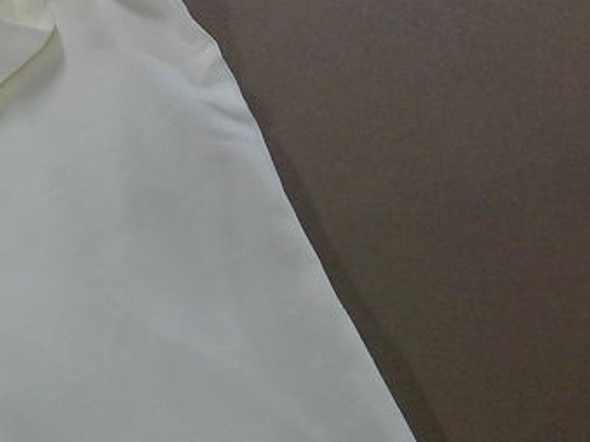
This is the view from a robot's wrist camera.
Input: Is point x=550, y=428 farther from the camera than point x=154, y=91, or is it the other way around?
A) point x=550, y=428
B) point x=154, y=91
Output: B)
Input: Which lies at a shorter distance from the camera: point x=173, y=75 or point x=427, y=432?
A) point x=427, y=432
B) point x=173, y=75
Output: A)
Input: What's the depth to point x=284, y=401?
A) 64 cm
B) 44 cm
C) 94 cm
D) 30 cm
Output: D)
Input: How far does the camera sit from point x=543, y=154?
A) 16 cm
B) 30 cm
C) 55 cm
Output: B)
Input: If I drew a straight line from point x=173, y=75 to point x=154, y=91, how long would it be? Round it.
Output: 1 cm
